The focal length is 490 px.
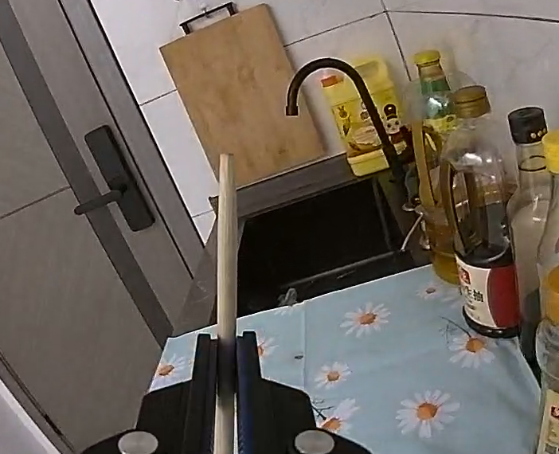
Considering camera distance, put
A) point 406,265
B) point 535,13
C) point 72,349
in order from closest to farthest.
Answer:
point 535,13 < point 406,265 < point 72,349

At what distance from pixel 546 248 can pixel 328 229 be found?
639 millimetres

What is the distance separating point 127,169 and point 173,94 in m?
0.226

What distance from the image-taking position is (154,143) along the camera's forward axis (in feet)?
3.713

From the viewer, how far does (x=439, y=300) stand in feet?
1.933

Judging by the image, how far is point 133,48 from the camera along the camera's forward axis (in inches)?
40.48

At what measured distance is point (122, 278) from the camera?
1.304 meters

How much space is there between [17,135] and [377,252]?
3.106ft

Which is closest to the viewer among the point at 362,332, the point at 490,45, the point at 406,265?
the point at 490,45

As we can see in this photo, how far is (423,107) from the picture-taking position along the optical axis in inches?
21.26

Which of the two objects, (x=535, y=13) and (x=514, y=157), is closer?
(x=535, y=13)

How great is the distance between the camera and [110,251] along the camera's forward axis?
127.0 centimetres

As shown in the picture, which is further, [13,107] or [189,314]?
[13,107]

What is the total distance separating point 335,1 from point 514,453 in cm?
91.9

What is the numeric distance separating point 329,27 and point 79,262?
90.7cm

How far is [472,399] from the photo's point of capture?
1.423 feet

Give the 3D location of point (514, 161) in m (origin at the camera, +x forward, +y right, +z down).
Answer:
(0.420, 0.223, -0.061)

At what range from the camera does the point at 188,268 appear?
1285 mm

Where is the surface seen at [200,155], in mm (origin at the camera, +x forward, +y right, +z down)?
(1135, -185, -168)

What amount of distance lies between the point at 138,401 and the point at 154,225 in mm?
666

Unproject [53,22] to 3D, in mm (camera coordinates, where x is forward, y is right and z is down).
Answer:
(1009, -529, -495)

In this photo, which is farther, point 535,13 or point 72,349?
point 72,349

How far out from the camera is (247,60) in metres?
1.016
